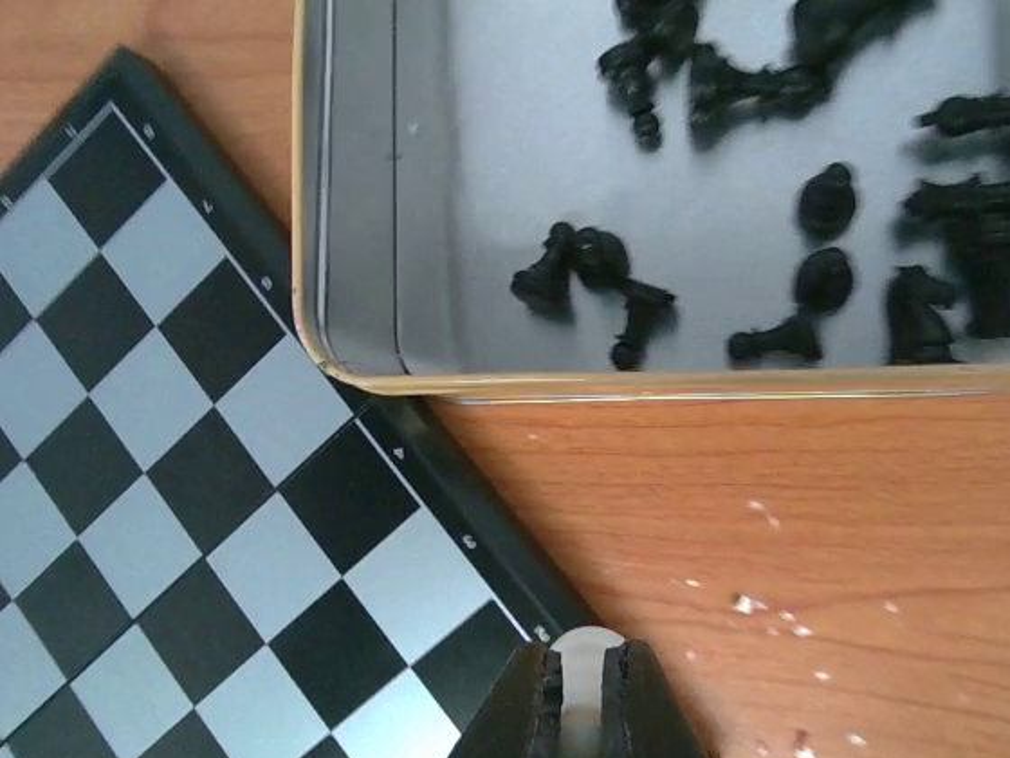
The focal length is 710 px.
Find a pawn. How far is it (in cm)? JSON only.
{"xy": [826, 206], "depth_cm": 18.0}
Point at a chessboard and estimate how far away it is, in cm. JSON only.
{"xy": [271, 594], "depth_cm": 20.4}
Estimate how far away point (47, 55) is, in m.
0.240
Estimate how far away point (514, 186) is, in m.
0.206
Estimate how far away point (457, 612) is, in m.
0.193
